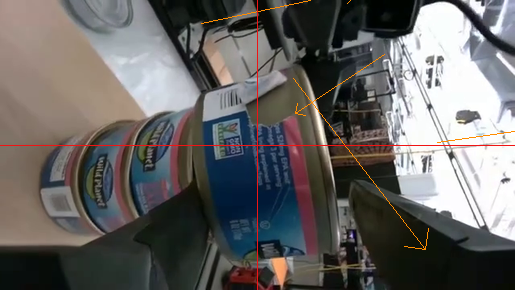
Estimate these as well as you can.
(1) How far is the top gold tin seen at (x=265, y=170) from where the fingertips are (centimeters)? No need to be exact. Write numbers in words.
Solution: Two centimetres
